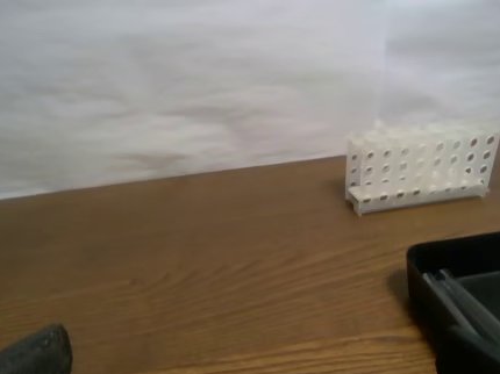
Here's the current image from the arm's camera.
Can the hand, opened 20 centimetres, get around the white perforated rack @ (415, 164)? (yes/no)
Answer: Yes.
